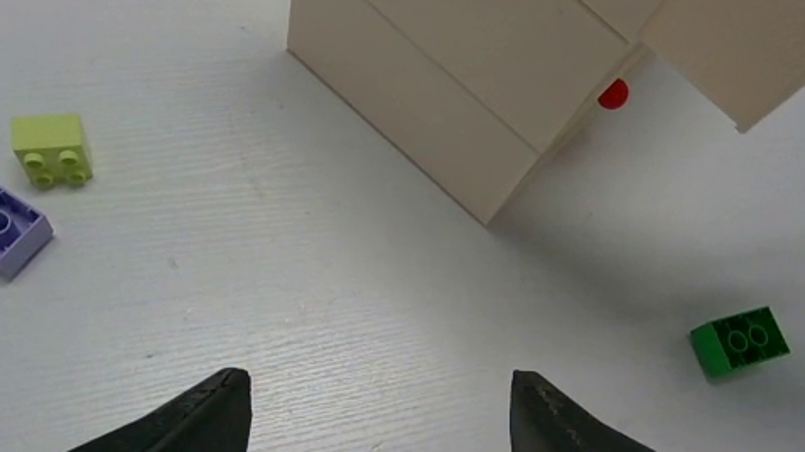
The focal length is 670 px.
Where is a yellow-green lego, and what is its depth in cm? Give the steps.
Pixel: (51, 150)
Endpoints: (48, 116), (54, 183)
Size in the image = √((54 - 48)² + (183 - 116)²) = 67 px
Real size ≈ 3.6 cm
Distance from the camera = focal length · real size / size in the image = 670 · 3.6 / 67 = 36.0 cm
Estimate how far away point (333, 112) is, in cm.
40.8
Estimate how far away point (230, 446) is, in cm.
13.5
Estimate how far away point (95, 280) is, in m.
0.340
